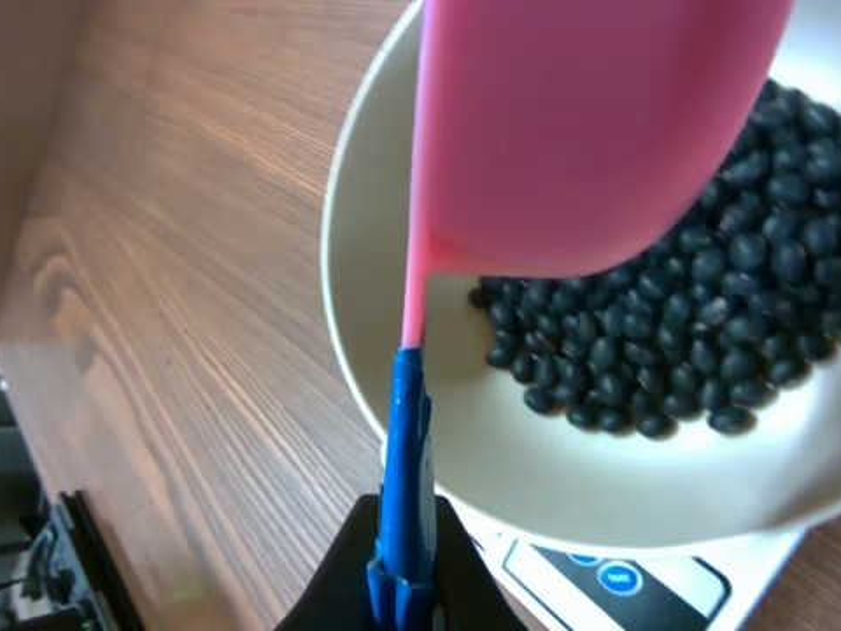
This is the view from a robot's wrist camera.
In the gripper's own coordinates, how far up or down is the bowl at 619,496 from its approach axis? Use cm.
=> Down by 2.9 cm
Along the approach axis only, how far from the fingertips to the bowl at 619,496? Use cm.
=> 3.8 cm
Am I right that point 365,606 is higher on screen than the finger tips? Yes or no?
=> No
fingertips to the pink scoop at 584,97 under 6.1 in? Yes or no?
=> Yes
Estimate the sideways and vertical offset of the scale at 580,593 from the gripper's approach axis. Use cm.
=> Right by 6.3 cm, down by 10.5 cm
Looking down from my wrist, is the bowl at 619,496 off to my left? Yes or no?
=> No
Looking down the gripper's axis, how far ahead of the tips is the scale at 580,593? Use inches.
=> 2.9 in
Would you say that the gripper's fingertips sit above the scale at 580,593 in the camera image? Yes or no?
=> Yes
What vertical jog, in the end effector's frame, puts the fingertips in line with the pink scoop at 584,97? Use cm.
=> Up by 6.6 cm
